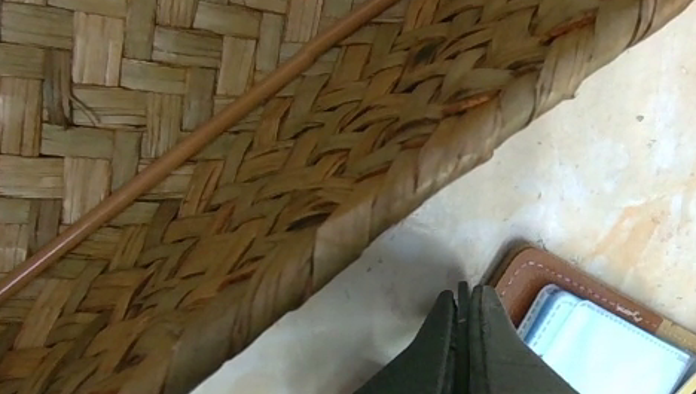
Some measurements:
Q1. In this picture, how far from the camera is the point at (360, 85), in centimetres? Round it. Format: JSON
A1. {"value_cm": 10}

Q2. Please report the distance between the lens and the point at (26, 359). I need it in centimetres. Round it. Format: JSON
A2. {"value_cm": 10}

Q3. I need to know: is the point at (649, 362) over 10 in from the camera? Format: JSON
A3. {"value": false}

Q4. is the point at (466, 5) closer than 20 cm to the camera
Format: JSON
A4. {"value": true}

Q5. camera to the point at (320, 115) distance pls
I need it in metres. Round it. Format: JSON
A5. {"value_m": 0.10}

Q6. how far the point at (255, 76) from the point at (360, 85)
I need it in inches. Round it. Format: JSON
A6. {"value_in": 1}

